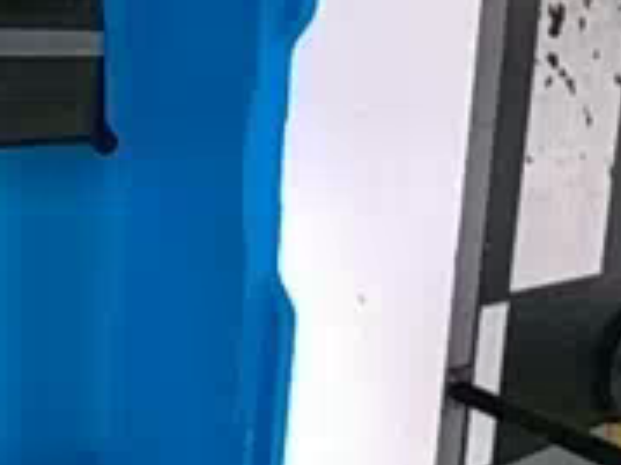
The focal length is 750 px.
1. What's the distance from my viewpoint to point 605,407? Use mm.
2282 mm
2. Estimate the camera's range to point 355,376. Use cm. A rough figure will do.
37 cm
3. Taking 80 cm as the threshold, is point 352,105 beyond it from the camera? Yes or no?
no
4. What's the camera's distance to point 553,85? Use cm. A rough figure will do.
181 cm
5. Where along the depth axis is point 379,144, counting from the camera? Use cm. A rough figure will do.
36 cm
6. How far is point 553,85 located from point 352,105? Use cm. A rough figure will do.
160 cm
